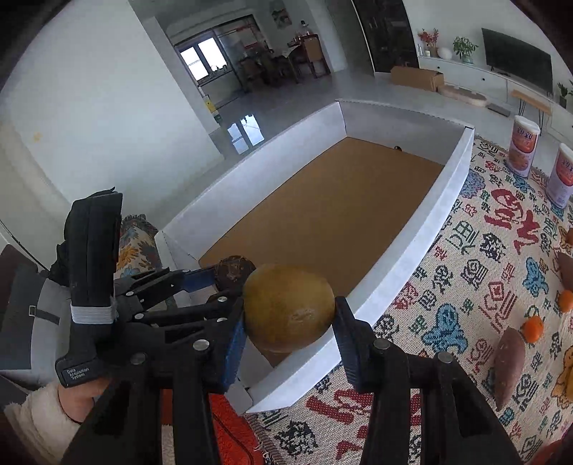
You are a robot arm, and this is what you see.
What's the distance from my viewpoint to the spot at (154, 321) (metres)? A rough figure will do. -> 0.11 metres
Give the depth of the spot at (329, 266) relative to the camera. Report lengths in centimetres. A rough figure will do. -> 29 centimetres
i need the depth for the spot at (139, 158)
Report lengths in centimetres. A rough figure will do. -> 140 centimetres
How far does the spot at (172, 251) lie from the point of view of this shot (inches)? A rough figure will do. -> 12 inches
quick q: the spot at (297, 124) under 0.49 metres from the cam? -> Yes
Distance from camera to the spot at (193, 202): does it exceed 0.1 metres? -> Yes
